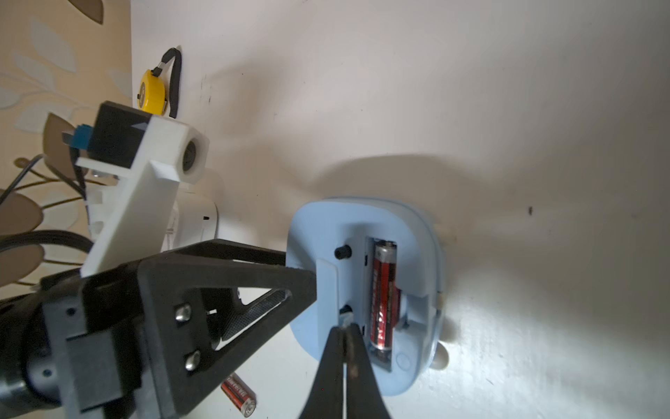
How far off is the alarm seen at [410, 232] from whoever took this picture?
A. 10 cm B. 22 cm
A
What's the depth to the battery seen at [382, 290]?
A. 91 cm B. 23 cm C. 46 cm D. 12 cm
D
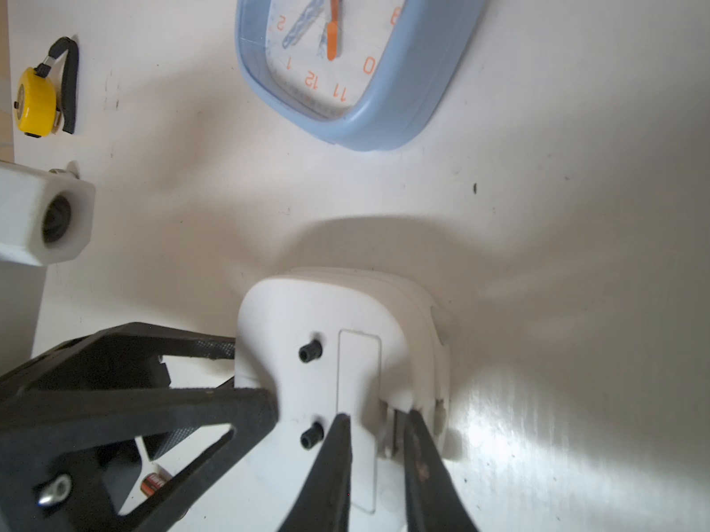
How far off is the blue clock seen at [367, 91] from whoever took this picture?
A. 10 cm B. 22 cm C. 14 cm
A
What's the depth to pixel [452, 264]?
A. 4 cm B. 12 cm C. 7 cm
B
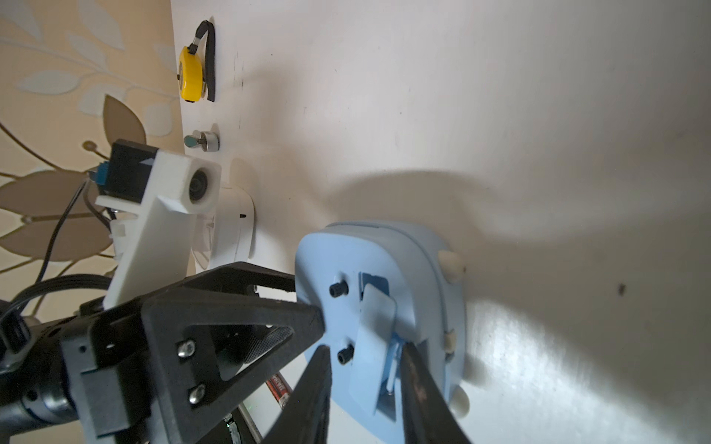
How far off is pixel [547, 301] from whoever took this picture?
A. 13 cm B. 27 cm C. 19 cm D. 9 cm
D
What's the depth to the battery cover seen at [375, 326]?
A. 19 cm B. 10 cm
B
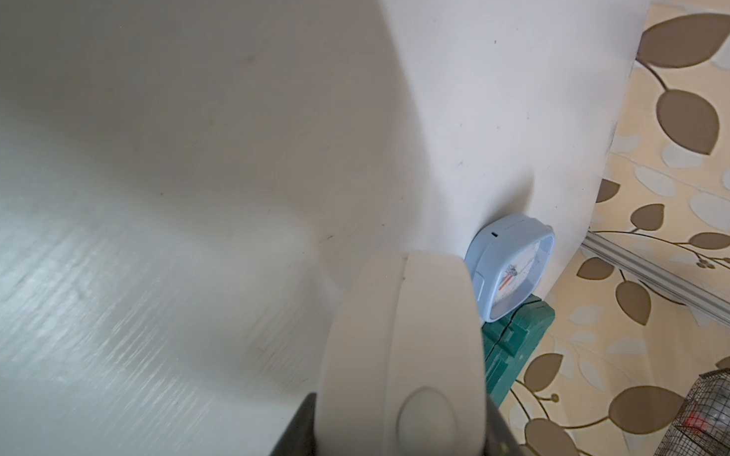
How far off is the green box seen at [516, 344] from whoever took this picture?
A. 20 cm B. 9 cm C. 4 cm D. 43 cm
D
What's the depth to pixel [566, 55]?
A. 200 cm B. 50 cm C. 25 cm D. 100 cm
C
